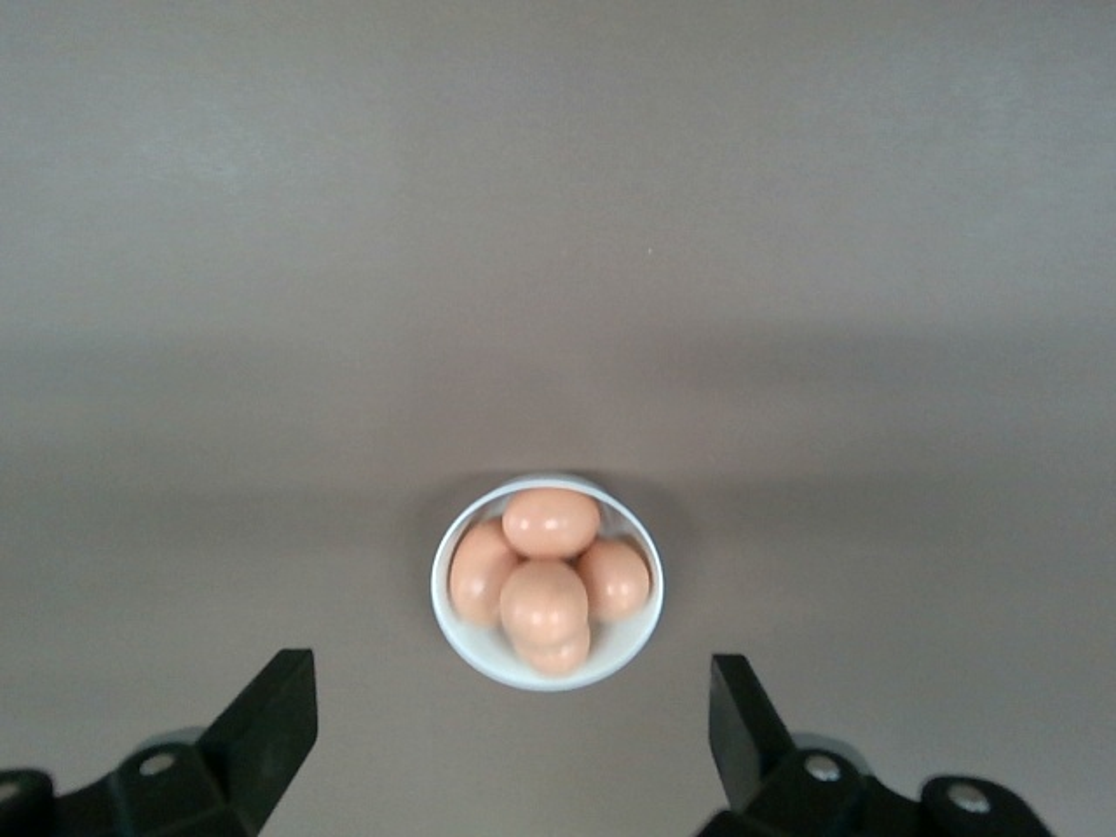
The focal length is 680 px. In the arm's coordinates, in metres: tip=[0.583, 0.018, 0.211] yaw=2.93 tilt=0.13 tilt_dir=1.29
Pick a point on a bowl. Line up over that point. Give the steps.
Bowl: at (482, 647)
Going straight down, the gripper lands at: (542, 435)
Error right in the image ≈ -0.034 m
Error up in the image ≈ -0.111 m
Image right, in the arm's axes = (cos(yaw), sin(yaw)) = (cos(2.93), sin(2.93)) = (-0.978, 0.210)
Image up, in the arm's axes = (-sin(yaw), cos(yaw)) = (-0.210, -0.978)
Move = error right × image right + error up × image up = -0.034 × (-0.978, 0.210) + (-0.111) × (-0.210, -0.978) = (0.057, 0.101) m
Target = tip + move = (0.583, 0.018) + (0.057, 0.101) = (0.640, 0.119) m
Distance to move = √(0.057² + 0.101²) = 0.116 m
Lined up before the move (within 0.02 m)? 0.116 ≥ 0.02, so no
